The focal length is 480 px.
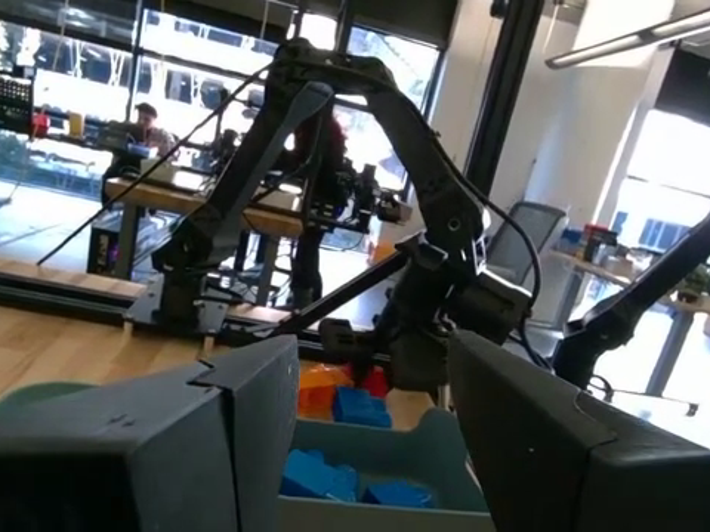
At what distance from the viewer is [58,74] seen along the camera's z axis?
3.623 m

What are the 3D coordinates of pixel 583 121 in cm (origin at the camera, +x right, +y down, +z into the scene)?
(207.1, -131.2, 446.1)

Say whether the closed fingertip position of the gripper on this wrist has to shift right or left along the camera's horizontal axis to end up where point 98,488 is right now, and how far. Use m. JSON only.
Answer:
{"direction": "left", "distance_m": 0.023}

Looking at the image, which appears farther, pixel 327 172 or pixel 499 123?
pixel 327 172

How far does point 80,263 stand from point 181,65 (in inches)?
73.98

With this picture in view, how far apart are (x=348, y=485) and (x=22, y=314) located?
19.50 inches

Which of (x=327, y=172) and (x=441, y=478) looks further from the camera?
(x=327, y=172)

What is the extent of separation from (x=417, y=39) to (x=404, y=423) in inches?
182.91

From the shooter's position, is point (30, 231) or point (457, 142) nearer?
point (30, 231)

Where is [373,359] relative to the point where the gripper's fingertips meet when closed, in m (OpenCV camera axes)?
(0.018, 0.096, 0.486)

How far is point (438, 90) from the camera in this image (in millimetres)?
4570

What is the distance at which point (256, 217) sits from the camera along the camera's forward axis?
2.061 meters

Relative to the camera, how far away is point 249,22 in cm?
386.3

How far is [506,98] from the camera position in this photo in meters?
0.647

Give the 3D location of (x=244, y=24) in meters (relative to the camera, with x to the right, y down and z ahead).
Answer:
(-0.904, -1.973, 3.856)

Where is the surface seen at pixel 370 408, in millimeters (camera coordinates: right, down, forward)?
(16, 158, 530)

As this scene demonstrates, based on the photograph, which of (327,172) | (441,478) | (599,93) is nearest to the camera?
(441,478)

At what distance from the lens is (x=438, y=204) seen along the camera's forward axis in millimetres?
502

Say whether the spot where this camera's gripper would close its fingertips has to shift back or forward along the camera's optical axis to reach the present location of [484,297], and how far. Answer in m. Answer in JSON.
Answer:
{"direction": "forward", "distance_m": 0.395}

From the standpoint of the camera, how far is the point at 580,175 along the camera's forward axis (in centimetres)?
446.6

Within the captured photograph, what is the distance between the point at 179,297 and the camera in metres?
0.641

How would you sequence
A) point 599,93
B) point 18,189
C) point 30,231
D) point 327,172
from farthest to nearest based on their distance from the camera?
point 599,93 > point 18,189 > point 30,231 > point 327,172

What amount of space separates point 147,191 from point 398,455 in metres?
1.664

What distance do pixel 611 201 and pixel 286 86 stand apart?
447.8 cm

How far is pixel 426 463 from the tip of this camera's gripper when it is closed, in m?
0.383

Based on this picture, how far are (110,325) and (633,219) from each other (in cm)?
467.6

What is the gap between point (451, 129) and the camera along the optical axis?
4.634 meters
